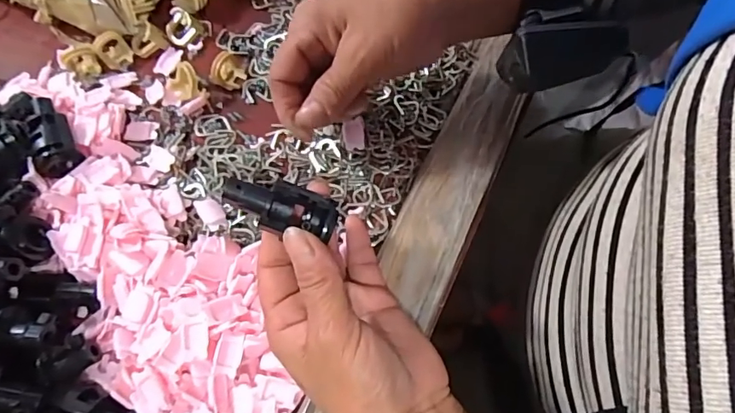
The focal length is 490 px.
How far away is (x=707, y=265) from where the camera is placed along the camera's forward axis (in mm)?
145

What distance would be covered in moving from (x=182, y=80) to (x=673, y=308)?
1.064ft

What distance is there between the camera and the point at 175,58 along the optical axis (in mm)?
364

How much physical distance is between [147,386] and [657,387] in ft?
0.768

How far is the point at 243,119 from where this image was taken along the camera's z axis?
34.7 cm

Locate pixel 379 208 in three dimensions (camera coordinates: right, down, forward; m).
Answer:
(0.007, 0.001, 0.315)

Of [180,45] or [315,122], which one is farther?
[180,45]

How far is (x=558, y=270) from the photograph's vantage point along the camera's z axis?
0.316 m

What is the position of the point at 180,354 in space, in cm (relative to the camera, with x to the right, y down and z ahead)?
(-9.9, 7.8, 26.0)

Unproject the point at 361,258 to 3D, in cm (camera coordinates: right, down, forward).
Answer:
(-0.4, 2.9, 27.4)

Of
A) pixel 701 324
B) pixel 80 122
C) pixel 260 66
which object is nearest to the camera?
pixel 701 324

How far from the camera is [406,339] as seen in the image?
0.236 meters

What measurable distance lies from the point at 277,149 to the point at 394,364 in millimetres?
177

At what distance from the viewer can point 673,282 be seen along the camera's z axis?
154 millimetres

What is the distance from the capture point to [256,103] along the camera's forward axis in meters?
0.352

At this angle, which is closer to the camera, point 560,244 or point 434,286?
point 434,286

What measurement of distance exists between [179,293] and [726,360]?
244 mm

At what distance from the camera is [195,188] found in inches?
12.61

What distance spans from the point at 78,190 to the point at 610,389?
312 mm

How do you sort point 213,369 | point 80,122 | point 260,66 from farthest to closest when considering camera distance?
point 260,66 → point 80,122 → point 213,369

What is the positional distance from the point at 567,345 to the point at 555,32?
178mm

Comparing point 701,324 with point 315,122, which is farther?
point 315,122

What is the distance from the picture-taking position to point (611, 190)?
10.82 inches
